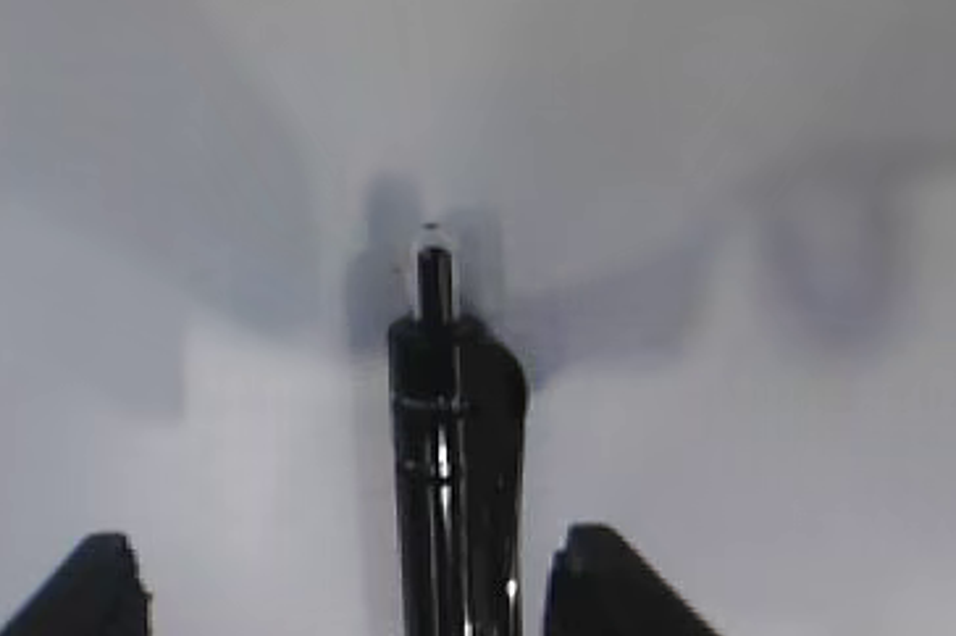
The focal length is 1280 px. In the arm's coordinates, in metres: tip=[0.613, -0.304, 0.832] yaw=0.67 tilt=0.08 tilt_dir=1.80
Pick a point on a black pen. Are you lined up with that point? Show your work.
Black pen: at (455, 584)
Spot straight below the gripper: (323, 403)
Offset right in the picture ≈ 0.014 m
Offset up in the picture ≈ -0.019 m
Picture right, in the arm's axes = (cos(yaw), sin(yaw)) = (cos(0.67), sin(0.67)) = (0.784, 0.621)
Picture up, in the arm's axes = (-sin(yaw), cos(yaw)) = (-0.621, 0.784)
Move = offset right × picture right + offset up × picture up = 0.014 × (0.784, 0.621) + (-0.019) × (-0.621, 0.784) = (0.023, -0.006) m
Goal = tip + move = (0.613, -0.304) + (0.023, -0.006) = (0.636, -0.310) m
Distance to move = √(0.023² + (-0.006)²) = 0.024 m
Lined up (within 0.02 m)? 0.024 ≥ 0.02, so no
